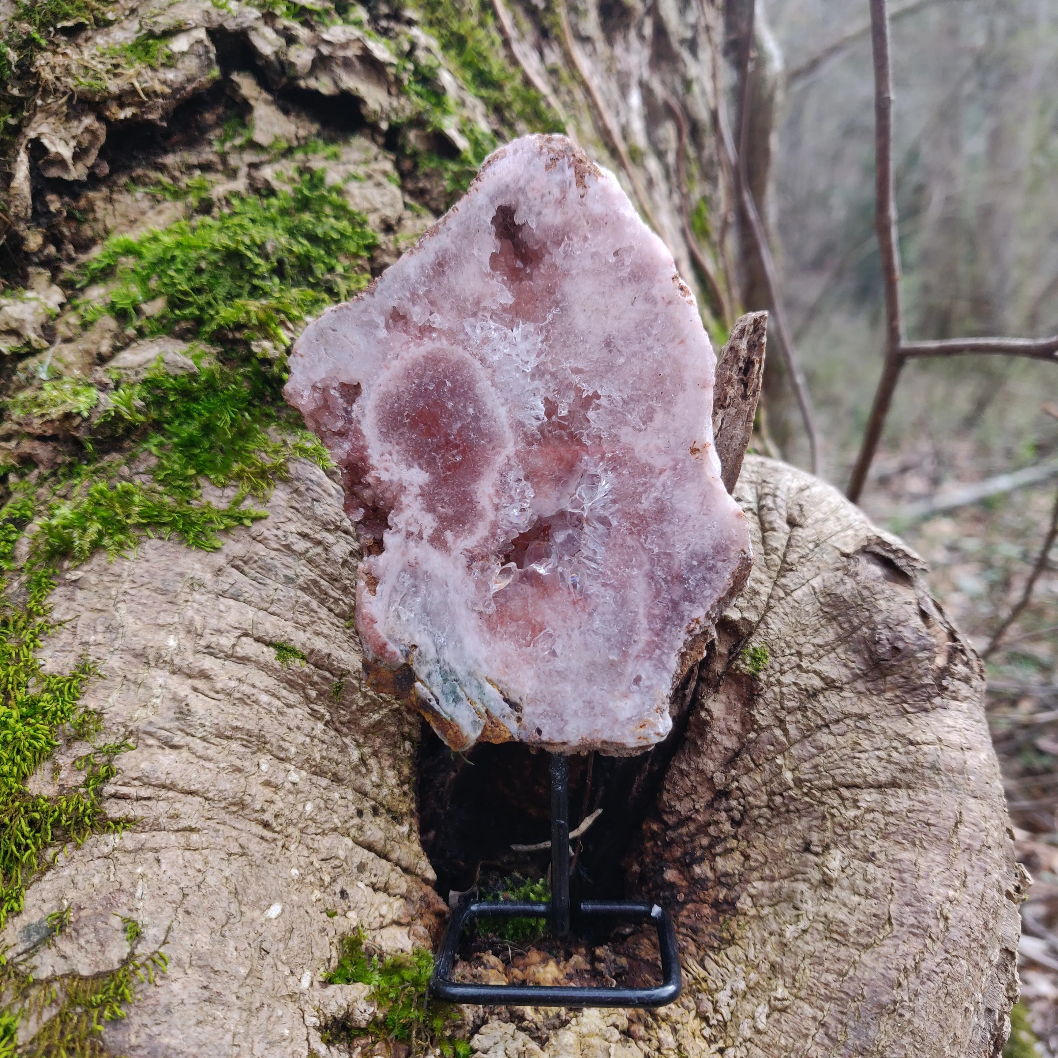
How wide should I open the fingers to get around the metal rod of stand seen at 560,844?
~0.004m
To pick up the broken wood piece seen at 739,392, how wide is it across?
~0.013m
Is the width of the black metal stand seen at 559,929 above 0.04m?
yes
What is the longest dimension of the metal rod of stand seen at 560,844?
~0.047m
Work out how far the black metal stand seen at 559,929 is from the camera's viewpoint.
~0.220m
